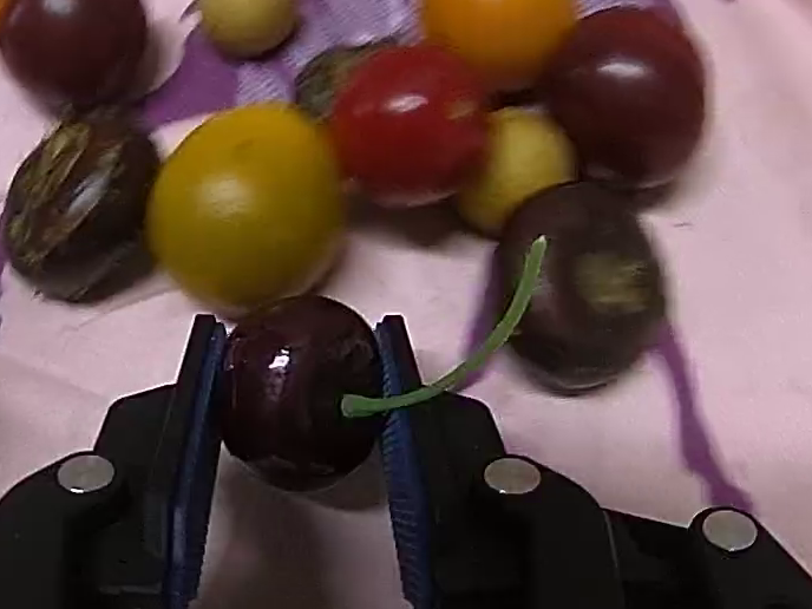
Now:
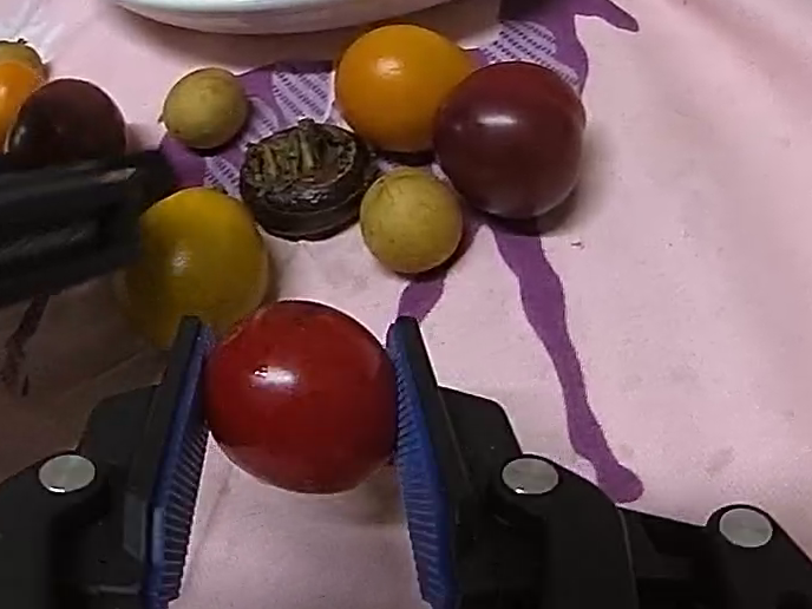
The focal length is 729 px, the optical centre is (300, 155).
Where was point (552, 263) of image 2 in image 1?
[658, 244]
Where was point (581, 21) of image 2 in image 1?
out of view
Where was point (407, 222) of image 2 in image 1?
[521, 174]
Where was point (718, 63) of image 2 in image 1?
out of view
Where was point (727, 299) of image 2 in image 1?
out of view
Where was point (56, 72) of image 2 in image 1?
out of view
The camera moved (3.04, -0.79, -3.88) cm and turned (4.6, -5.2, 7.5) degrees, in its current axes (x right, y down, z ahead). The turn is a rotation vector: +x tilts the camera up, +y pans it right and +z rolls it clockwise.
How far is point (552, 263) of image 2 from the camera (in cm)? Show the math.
Same point in image 1: (658, 244)
Lens distortion: too large to triangulate
Depth ≈ 17.2 cm
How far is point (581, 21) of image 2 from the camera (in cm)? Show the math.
Same point in image 1: out of view, so can't triangulate
Depth ≈ 22.4 cm
